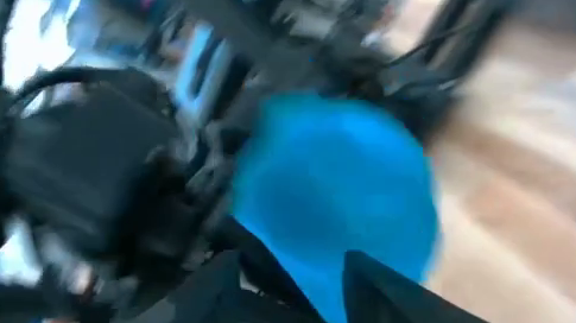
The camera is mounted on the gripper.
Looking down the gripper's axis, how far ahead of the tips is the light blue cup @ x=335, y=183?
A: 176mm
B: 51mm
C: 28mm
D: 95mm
C
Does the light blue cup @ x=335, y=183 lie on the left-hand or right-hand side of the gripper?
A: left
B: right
B
